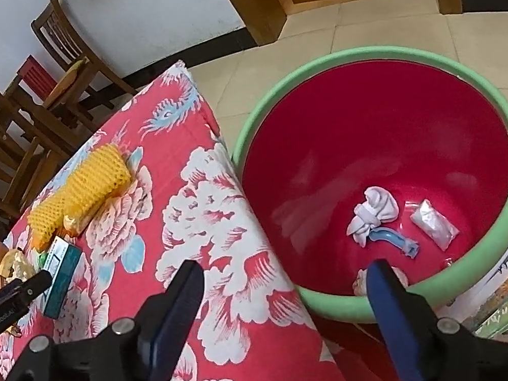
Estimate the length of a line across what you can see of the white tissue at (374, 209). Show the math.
Actual size ≈ 8.3 cm
Endpoints: (349, 235), (390, 193)
Size in pixels = √((390 - 349)² + (235 - 193)²) = 59 px
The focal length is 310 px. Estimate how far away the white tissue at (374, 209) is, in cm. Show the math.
Distance = focal length × actual size / size in pixels = 310 × 8.3 / 59 = 43.6 cm
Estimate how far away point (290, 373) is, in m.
0.146
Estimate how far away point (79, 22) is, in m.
1.410
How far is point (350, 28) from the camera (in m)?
1.228
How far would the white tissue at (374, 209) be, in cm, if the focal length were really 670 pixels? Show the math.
Distance = focal length × actual size / size in pixels = 670 × 8.3 / 59 = 94.3 cm
